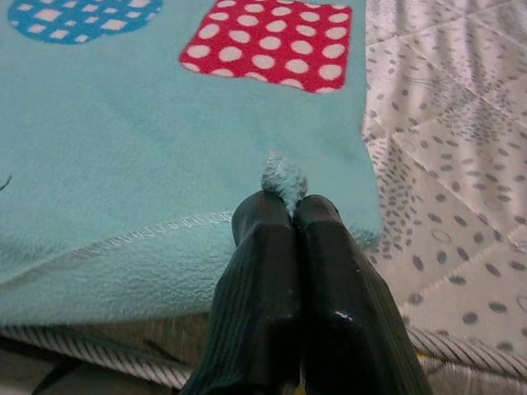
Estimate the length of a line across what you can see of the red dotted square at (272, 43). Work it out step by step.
Physical span ≈ 13.4 cm
Edge pixels: (194, 35), (347, 51)
Span in the image = sqrt((347 - 194)^2 + (51 - 35)^2) = 154 px
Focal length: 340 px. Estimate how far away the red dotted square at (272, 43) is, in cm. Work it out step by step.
Depth = focal length * physical span / span in the image = 340 * 13.4 / 154 = 29.6 cm
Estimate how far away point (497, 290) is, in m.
0.18
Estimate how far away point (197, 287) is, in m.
0.12
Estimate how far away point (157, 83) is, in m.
0.25
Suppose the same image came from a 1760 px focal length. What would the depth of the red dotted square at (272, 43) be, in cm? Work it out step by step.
Depth = focal length * physical span / span in the image = 1760 * 13.4 / 154 = 153.1 cm
